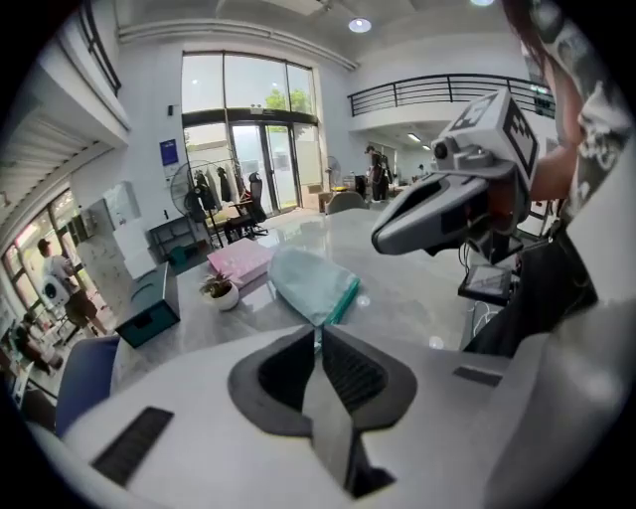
How far is the spot at [207, 174] from where the picture was taken?
Approx. 6.9 ft.

14 ft: is the spot at [234, 153] farther than that from the camera? (yes/no)
No.

How far back from the lens is the spot at [200, 244]?
Approx. 7.7 ft.

is the spot at [215, 277] further away than 0.5 ft from cam
(yes/no)
Yes.

Range to the spot at [398, 322]?
Approx. 0.7 ft.

